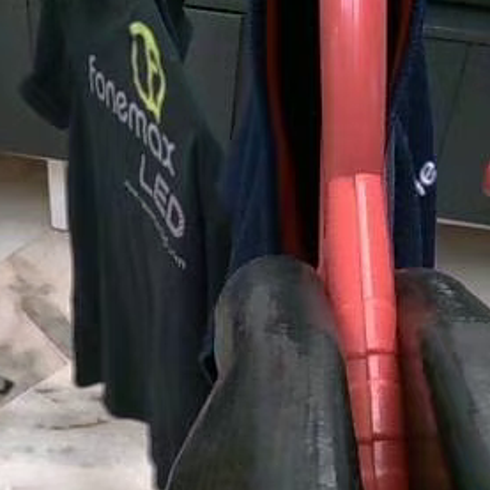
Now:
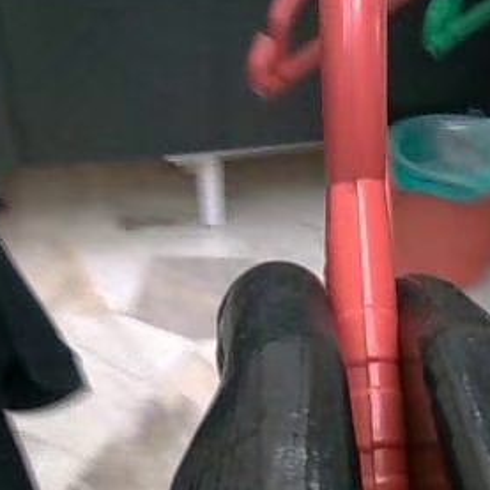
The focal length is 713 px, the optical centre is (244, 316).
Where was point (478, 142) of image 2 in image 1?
out of view
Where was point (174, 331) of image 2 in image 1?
hidden
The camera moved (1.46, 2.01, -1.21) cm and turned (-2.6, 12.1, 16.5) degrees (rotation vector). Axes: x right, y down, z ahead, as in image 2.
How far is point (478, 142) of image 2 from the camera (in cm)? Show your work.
Same point in image 1: out of view, so can't triangulate
Estimated depth ≈ 113.8 cm
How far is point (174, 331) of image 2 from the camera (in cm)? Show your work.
Same point in image 1: hidden, so can't triangulate
Estimated depth ≈ 123.0 cm
